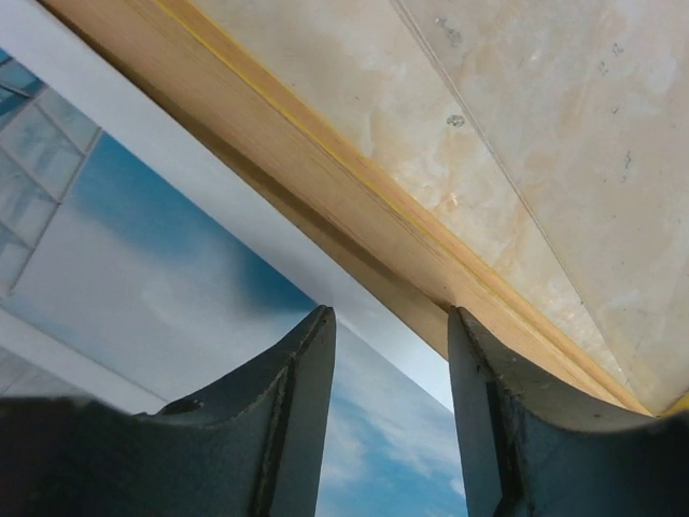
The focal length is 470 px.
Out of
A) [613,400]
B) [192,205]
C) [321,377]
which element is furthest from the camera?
[613,400]

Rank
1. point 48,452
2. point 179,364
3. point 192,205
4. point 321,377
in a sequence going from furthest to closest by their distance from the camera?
point 179,364, point 192,205, point 321,377, point 48,452

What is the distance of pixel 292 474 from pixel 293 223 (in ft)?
0.243

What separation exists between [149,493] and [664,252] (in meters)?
0.198

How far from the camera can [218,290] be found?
0.488 ft

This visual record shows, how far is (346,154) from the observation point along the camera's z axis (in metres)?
0.137

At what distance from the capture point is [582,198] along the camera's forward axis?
0.522ft

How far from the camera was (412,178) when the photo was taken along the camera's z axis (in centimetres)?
14.7

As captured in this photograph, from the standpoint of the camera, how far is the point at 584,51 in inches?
5.46

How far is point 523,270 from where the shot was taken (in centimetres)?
16.8

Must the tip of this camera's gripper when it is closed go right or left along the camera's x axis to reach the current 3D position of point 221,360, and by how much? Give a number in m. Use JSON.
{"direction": "left", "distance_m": 0.056}

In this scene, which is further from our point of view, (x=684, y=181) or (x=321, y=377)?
(x=684, y=181)

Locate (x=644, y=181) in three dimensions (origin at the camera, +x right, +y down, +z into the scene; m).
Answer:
(0.110, -0.028, 0.160)

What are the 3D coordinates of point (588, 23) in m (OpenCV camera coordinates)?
(0.075, -0.073, 0.135)

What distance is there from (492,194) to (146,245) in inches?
4.30

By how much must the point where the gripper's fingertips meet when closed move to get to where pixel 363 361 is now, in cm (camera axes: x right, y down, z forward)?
(-0.8, 1.8, 2.1)

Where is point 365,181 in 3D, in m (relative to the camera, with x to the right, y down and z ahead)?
(0.006, -0.023, 0.138)

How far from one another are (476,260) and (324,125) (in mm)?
70

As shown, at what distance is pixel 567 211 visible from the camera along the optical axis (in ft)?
0.526

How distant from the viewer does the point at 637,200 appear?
16.3cm

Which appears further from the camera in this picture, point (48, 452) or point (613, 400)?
point (613, 400)

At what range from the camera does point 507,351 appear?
0.101 metres

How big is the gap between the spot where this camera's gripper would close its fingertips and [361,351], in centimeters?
2.5

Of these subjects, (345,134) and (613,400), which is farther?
(613,400)

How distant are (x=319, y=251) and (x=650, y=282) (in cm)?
13.9

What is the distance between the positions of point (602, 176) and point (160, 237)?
14.7cm

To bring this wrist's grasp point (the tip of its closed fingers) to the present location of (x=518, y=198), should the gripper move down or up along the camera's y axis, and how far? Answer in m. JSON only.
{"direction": "up", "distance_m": 0.040}
